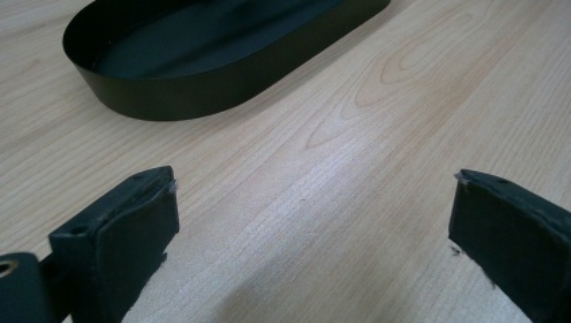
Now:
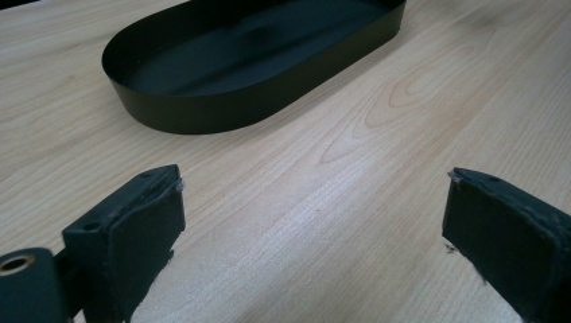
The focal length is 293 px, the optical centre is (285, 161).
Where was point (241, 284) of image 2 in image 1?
[220, 285]
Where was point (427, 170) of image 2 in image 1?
[422, 152]
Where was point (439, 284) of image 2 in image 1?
[434, 277]
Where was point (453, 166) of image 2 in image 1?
[449, 146]
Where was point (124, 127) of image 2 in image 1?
[94, 115]
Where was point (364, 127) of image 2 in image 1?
[353, 106]
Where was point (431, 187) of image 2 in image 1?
[426, 171]
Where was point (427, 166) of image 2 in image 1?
[422, 147]
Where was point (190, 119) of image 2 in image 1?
[163, 104]
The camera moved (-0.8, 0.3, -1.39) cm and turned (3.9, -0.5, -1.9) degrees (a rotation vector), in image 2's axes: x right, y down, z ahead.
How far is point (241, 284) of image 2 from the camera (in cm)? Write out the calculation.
Same point in image 1: (220, 285)
Lens distortion: small
Corrected for the turn = (220, 285) rotated by (-3.9, 0.5, 1.9) degrees = (216, 307)
Parallax in x = 216 − 241 = -25 px
Pixels from centre = 216 − 285 = -69 px
Depth = (focal length × move right − pixels from centre × move ahead) / parallax = (293 × (-0.8) − (-69) × (-1.39)) / (-25) = (-234.4 − 95.91) / (-25) = -330.31 / (-25) = 13.2 cm
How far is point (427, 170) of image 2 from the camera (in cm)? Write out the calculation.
Same point in image 1: (422, 152)
Lens distortion: small
Corrected for the turn = (422, 152) rotated by (-3.9, 0.5, 1.9) degrees = (425, 177)
Parallax in y = 177 − 170 = 7 px, too small to triangulate
Depth ≈ 17.1 cm
